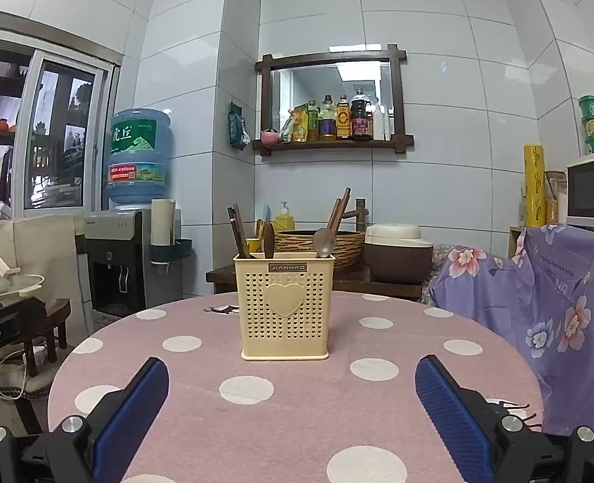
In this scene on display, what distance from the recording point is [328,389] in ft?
1.165

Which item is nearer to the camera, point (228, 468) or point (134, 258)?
point (228, 468)

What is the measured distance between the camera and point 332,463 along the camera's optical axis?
22.2 centimetres

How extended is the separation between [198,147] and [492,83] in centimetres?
144.6

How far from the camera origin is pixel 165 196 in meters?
1.239

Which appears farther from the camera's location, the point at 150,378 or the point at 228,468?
the point at 228,468

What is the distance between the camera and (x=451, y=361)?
1.334ft

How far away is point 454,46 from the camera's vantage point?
1.208 metres

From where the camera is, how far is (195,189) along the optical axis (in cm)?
121.6

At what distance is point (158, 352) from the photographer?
0.443 meters

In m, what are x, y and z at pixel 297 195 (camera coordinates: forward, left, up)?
(1.514, -0.003, 0.228)

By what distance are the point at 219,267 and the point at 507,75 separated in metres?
1.714

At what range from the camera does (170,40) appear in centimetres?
120.9

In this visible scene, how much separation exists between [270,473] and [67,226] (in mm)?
1235

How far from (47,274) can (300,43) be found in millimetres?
1629

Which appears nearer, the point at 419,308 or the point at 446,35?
the point at 419,308

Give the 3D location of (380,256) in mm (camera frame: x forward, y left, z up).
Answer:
(955, -264, -45)

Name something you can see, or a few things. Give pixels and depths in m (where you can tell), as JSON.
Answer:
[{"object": "cream utensil holder", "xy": [284, 306], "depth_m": 0.431}, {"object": "metal spoon", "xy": [323, 242], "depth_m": 0.470}, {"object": "dark wooden spoon", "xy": [269, 240]}]
